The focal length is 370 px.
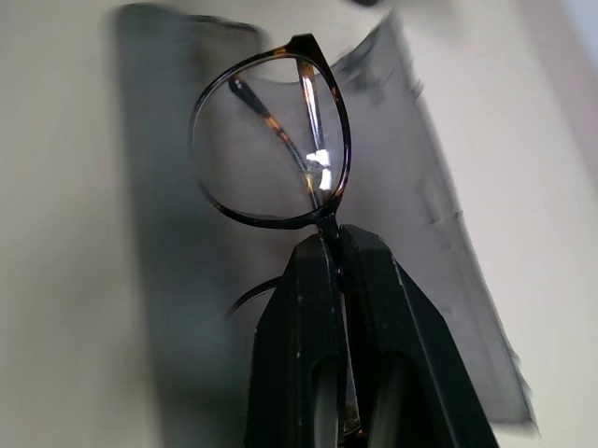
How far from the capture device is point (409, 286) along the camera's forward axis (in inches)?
2.79

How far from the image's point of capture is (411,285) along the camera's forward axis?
0.235 feet

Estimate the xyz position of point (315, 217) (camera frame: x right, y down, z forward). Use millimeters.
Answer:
(5, -2, 99)

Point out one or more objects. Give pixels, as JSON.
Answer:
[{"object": "thin-framed glasses", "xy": [271, 141]}]

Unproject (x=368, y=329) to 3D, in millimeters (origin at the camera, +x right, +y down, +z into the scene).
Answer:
(12, 18, 62)

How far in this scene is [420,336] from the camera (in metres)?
0.061

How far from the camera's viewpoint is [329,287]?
0.069 metres

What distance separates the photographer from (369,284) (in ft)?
0.224

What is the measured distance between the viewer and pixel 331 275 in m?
0.072

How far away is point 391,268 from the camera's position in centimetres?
7.3

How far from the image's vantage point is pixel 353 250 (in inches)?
3.11
